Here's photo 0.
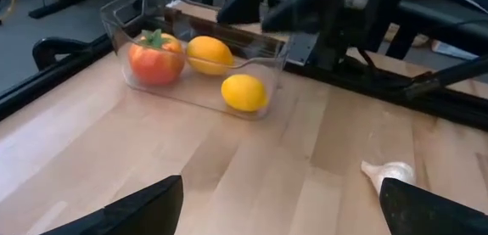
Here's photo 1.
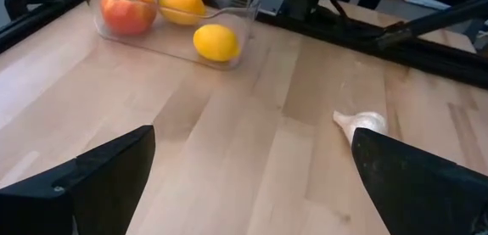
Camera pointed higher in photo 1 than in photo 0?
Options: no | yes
no
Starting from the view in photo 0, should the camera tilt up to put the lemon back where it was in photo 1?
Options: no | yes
no
